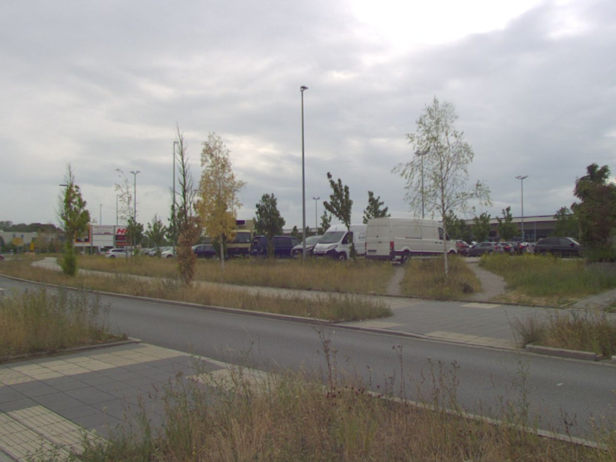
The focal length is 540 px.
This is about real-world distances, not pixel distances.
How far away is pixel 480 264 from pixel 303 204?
11.3 m

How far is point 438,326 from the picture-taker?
10.8 m

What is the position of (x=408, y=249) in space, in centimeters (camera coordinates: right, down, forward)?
(542, 96, 2889)

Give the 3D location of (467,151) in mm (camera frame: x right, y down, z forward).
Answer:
(5648, -2737, 18939)

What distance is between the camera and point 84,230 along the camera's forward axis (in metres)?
26.0

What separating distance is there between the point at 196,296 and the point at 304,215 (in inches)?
664

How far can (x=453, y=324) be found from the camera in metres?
11.2

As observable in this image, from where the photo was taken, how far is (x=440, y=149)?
19177mm

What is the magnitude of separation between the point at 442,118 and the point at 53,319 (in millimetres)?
15022

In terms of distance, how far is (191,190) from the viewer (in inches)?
698

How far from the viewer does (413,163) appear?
1973 centimetres

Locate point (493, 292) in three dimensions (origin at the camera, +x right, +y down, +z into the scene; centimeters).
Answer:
(641, 206, 1847)

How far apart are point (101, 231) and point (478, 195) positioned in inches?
2542

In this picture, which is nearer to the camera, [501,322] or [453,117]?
[501,322]

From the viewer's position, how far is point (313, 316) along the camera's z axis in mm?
12145

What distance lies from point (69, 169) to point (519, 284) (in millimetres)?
20740

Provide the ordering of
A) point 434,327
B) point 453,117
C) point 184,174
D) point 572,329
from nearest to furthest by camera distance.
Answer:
point 572,329 → point 434,327 → point 184,174 → point 453,117

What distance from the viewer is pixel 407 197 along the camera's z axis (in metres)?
20.4

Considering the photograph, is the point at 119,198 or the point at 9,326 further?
the point at 119,198

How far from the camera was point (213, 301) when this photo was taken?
1452 centimetres

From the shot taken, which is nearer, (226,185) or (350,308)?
(350,308)

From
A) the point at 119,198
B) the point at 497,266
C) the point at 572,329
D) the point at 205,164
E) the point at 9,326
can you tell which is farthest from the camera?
the point at 119,198

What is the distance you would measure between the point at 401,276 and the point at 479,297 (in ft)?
26.2
